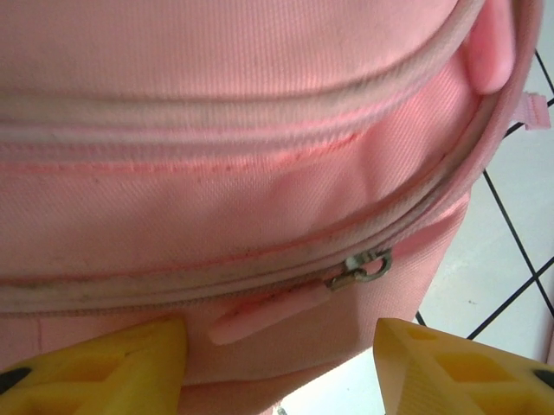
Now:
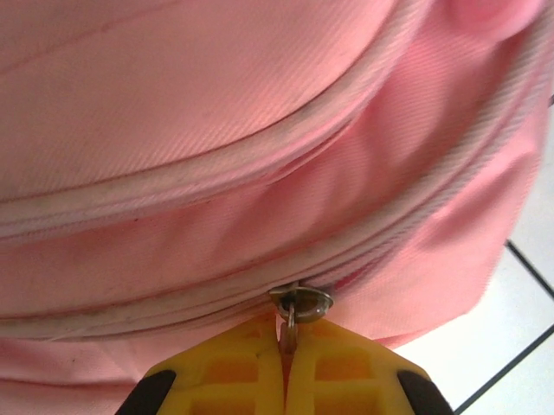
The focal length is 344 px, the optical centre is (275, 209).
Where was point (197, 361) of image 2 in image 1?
on the gripper
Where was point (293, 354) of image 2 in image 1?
on the gripper
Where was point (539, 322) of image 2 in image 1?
hidden
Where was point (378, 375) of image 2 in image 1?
on the gripper
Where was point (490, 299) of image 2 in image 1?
hidden
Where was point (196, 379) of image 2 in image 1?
on the gripper
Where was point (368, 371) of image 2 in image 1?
on the gripper
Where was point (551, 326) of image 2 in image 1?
hidden
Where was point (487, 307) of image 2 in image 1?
hidden
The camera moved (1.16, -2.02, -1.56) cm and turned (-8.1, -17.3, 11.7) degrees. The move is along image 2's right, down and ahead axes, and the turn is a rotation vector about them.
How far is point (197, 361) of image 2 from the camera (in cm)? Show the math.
In image 1: it moves with the camera, so can't triangulate
Depth by eye ~ 6.8 cm
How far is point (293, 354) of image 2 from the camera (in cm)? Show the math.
In image 1: it moves with the camera, so can't triangulate
Depth by eye ~ 7.1 cm
